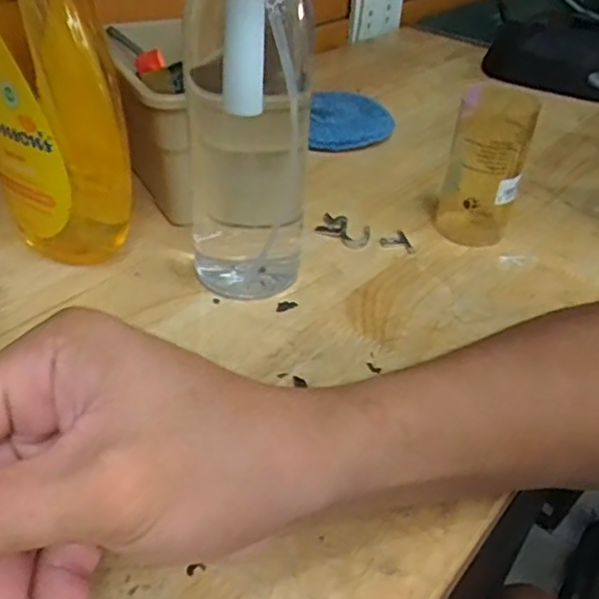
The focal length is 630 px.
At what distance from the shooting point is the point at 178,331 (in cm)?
35.9

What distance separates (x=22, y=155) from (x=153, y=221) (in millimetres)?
110

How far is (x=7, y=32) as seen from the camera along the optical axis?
33.6 centimetres

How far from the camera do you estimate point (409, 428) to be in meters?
0.213

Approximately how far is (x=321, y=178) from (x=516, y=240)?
15.8 cm

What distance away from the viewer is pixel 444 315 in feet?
1.251

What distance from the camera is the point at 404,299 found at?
392mm

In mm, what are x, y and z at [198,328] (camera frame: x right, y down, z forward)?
(-58, 17, 361)

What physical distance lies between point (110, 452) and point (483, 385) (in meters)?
0.143

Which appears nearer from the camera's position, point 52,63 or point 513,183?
point 52,63

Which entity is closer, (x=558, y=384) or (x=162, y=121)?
(x=558, y=384)

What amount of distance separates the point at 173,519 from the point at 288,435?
0.041 metres

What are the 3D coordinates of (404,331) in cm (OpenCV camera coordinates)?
(6.2, 1.9, 36.8)

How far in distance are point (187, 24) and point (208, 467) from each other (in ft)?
0.745

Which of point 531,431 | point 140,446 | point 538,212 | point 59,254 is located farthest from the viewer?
point 538,212

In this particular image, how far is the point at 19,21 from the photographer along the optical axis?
0.333 m

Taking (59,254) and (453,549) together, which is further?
(59,254)

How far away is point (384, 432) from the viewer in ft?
0.674

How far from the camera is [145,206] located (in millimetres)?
465

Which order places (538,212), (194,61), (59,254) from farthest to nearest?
1. (538,212)
2. (59,254)
3. (194,61)

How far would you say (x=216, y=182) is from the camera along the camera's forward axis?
14.36 inches

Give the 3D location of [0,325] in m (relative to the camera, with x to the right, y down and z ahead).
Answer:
(-0.169, 0.015, 0.356)

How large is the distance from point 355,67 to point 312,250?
0.400 meters
